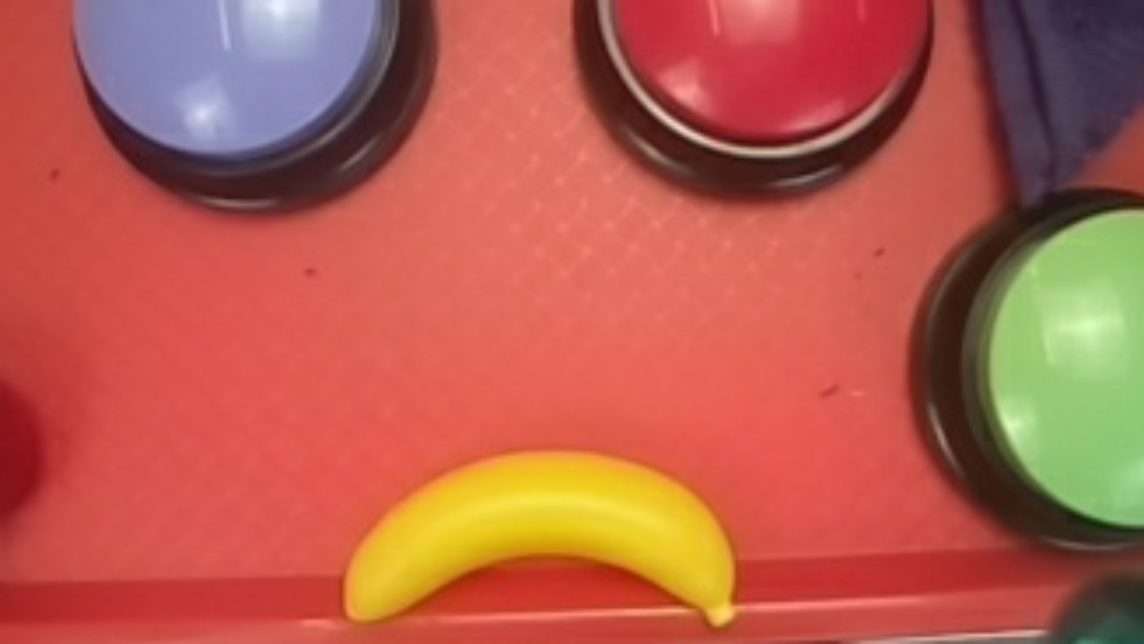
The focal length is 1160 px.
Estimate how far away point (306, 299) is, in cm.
28.3
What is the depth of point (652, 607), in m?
0.270
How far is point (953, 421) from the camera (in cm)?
27.1
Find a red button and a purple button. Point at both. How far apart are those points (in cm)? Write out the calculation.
Red button: pixel (764, 5), depth ≈ 25.4 cm
Purple button: pixel (236, 33), depth ≈ 25.0 cm
Offset in the image plane ≈ 11.6 cm
Depth offset = 25.4 − 25.0 = 0.4 cm
Distance = √(offset in the image plane² + depth offset²) = √(11.6² + 0.4²) = 11.6 cm
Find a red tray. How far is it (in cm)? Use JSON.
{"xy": [250, 383], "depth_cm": 28.2}
